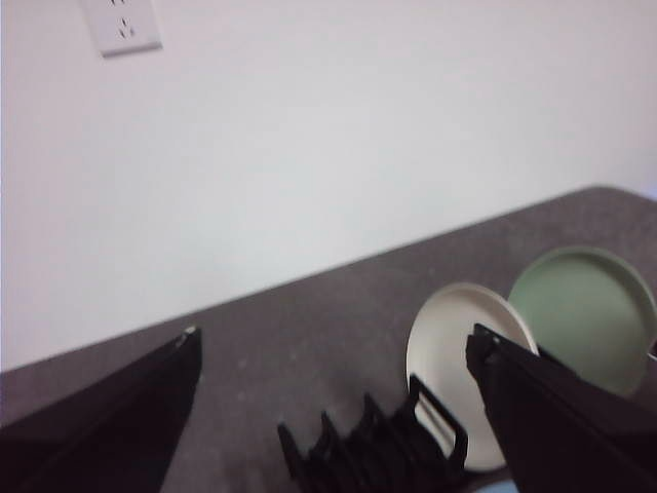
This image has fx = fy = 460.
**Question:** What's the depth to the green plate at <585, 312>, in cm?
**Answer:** 58.2 cm

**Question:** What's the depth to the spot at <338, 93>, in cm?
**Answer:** 81.1 cm

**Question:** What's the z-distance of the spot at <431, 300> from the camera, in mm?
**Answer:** 571 mm

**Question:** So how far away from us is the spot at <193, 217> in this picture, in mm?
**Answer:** 813 mm

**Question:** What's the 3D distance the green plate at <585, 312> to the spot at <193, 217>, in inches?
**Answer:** 24.4 in

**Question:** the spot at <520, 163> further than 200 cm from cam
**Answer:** no

